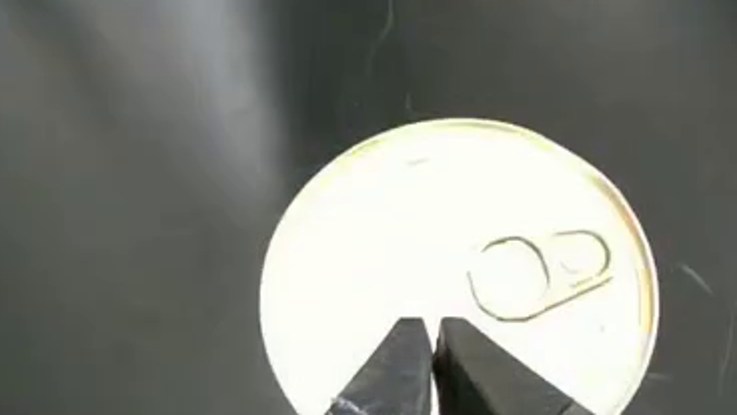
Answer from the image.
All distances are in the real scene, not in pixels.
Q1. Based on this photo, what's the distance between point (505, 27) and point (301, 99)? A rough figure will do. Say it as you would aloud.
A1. Eighty-seven millimetres

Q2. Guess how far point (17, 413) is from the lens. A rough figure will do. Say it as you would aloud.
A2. Two hundred sixteen millimetres

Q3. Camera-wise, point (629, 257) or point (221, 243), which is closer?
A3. Point (629, 257)

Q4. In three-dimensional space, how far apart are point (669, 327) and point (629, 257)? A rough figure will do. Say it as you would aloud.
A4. Seventy-seven millimetres

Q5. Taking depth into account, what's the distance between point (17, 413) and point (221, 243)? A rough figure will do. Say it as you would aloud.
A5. Eighty-eight millimetres

